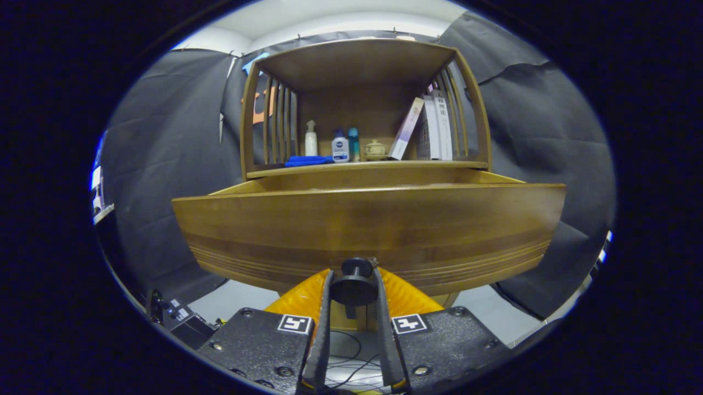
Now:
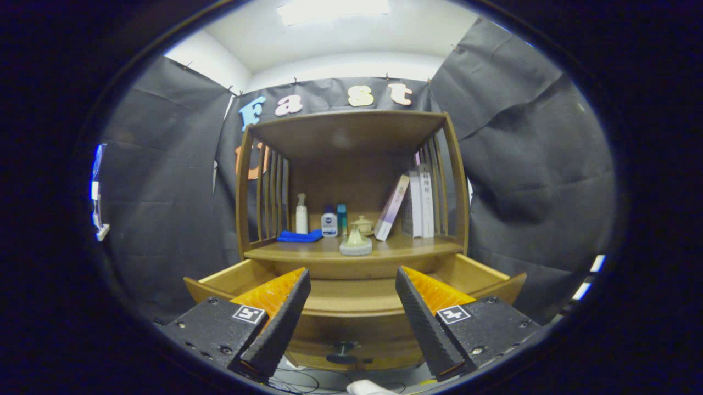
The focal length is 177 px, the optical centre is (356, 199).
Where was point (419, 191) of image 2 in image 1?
[435, 114]
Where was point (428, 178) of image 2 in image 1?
[443, 102]
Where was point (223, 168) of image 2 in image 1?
[229, 118]
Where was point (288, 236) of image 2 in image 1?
[296, 160]
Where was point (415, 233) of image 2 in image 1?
[432, 156]
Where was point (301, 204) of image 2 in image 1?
[310, 131]
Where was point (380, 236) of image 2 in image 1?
[395, 155]
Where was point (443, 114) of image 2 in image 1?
[453, 48]
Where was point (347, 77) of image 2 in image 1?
[353, 30]
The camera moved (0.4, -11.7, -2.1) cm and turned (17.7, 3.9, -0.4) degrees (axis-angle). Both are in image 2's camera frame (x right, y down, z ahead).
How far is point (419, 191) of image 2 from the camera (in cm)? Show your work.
Same point in image 1: (435, 114)
Lens distortion: too large to triangulate
Depth by eye ≈ 54.2 cm
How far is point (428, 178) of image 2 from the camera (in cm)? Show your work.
Same point in image 1: (443, 102)
Lens distortion: too large to triangulate
Depth by eye ≈ 53.2 cm
